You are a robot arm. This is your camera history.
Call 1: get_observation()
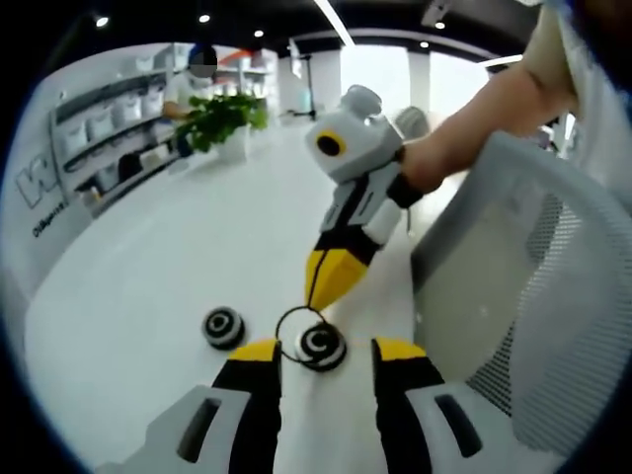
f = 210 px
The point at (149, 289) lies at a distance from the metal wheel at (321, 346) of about ten inches.
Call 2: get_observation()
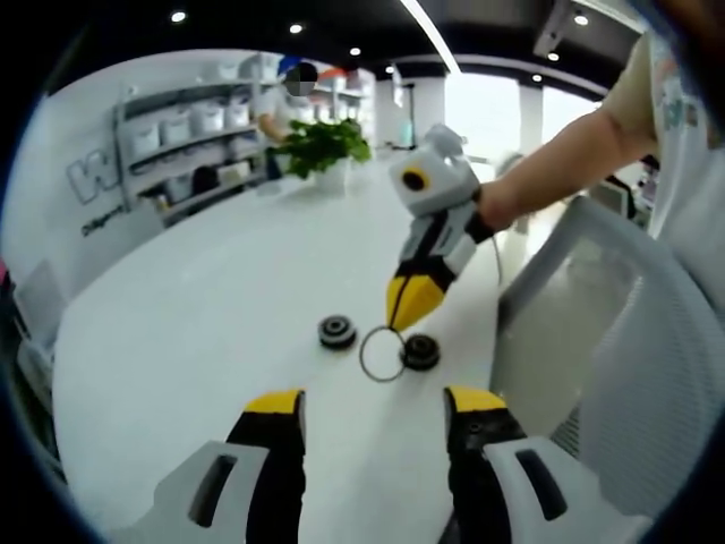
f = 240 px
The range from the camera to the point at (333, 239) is twenty inches.
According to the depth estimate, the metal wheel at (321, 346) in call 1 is six inches from the camera.
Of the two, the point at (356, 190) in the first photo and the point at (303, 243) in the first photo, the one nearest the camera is the point at (356, 190) in the first photo.
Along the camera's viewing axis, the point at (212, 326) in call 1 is six inches out.
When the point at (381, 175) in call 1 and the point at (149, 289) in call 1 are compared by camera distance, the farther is the point at (149, 289) in call 1.
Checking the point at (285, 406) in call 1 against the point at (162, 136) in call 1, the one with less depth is the point at (285, 406) in call 1.
